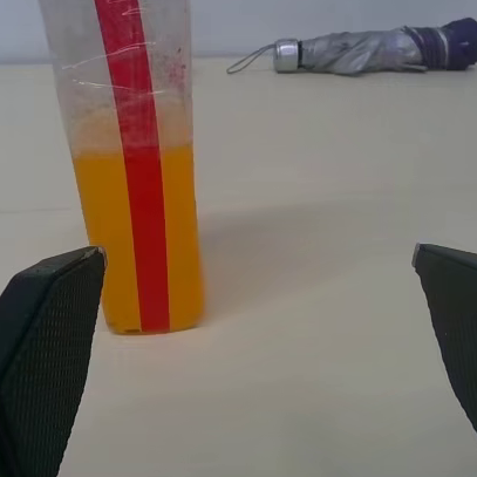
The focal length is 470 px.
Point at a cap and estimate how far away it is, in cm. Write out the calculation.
Location: (287, 48)
Opposite edges: (287, 39), (287, 72)
Span in the image = 72 - 39 = 33 px
Physical span ≈ 3.6 cm
Depth = focal length · physical span / span in the image = 470 · 3.6 / 33 = 51.3 cm
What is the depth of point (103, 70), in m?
0.15
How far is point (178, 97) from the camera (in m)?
0.15
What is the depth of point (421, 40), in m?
0.52
